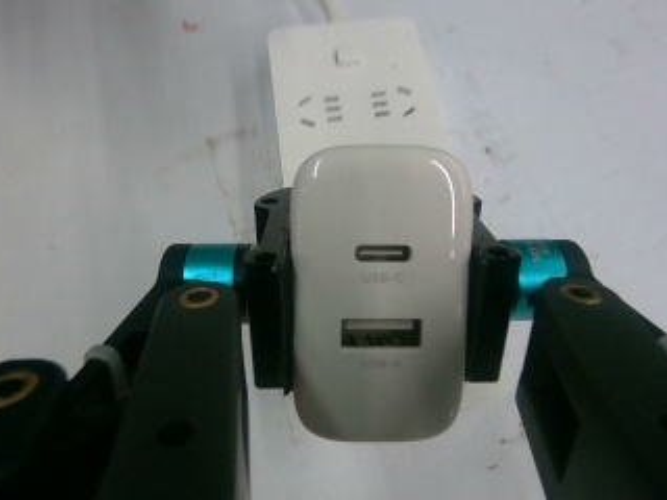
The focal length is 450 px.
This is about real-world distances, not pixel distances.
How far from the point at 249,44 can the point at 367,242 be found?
246 millimetres

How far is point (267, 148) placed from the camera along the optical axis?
0.858 ft

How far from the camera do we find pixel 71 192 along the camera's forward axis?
0.820ft

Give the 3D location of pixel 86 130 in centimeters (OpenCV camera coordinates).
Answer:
(-14.6, -7.1, 26.5)

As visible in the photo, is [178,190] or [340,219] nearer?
[340,219]

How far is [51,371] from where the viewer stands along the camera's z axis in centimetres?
6.1

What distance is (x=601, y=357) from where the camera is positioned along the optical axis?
0.205ft

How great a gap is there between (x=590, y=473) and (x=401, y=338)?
0.132ft

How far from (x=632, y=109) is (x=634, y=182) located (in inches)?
2.03

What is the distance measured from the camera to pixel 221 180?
0.833 feet

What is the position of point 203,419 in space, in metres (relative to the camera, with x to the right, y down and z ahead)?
(-0.015, 0.020, 0.053)

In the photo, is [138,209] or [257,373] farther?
[138,209]

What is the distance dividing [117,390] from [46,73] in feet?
0.94

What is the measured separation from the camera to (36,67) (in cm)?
28.0

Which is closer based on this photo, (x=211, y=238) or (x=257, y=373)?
(x=257, y=373)

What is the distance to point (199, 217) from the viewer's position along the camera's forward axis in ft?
0.81

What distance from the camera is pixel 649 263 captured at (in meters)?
0.24

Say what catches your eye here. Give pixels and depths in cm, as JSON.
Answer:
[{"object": "white USB charger", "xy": [378, 286], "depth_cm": 9.0}, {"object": "strip", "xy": [355, 94], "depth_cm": 24.0}]
